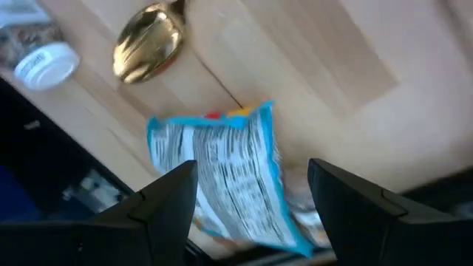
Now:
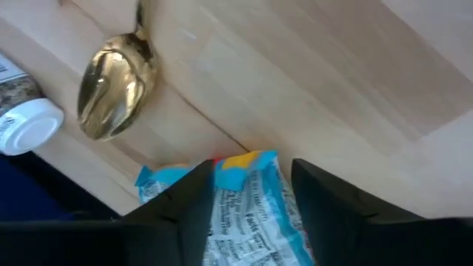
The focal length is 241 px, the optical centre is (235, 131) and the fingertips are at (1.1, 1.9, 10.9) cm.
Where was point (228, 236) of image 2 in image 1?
[231, 159]
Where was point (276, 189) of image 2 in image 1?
[269, 129]
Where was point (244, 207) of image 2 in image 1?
[246, 139]
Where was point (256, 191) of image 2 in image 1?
[256, 127]
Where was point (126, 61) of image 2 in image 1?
[169, 20]
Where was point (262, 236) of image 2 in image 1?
[254, 162]
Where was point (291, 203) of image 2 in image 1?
[275, 144]
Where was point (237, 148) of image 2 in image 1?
[235, 105]
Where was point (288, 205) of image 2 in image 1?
[273, 144]
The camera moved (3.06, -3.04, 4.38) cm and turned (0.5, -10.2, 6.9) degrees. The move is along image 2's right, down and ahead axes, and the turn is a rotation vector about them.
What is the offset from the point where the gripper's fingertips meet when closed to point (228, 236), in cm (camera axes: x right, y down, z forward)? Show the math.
Match in image 1: (231, 159)
Lens distortion: small
Without the rotation = (231, 159) rotated by (-0.5, 10.2, -6.9) degrees = (278, 159)
Disparity in y = 159 - 236 = -77 px
Pixels from centre = 159 - 131 = 28 px
Depth = (focal length × move down - pixels from centre × move ahead) / disparity = (241 × (-3.04) - 28 × 4.38) / (-77) = (-732.64 - 122.64) / (-77) = -855.28 / (-77) = 11.1 cm
Right of the camera = (x - centre x) × depth / focal length = (228 - 235) × 11.1 / 241 = -0.3 cm
Down from the camera = (y - centre y) × depth / focal length = (236 - 131) × 11.1 / 241 = 4.8 cm
Offset = (right, down, depth) - fingertips = (-0.3, 4.8, 11.1) - (1.1, 1.9, 10.9) = (-1.4, 2.9, 0.2) cm
Between the fingers? no
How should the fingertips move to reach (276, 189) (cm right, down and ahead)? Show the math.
Match in image 1: (269, 129)
Lens distortion: small
Without the rotation = (269, 129) rotated by (-0.5, 10.2, -6.9) degrees = (314, 124)
Disparity in y = 124 - 189 = -65 px
Pixels from centre = 124 - 131 = -7 px
Depth = (focal length × move down - pixels from centre × move ahead) / disparity = (241 × (-3.04) - (-7) × 4.38) / (-65) = (-732.64 - (-30.66)) / (-65) = -701.98 / (-65) = 10.8 cm
Right of the camera = (x - centre x) × depth / focal length = (276 - 235) × 10.8 / 241 = 1.8 cm
Down from the camera = (y - centre y) × depth / focal length = (189 - 131) × 10.8 / 241 = 2.6 cm
Offset = (right, down, depth) - fingertips = (1.8, 2.6, 10.8) - (1.1, 1.9, 10.9) = (0.7, 0.7, -0.1) cm
Between the fingers? yes
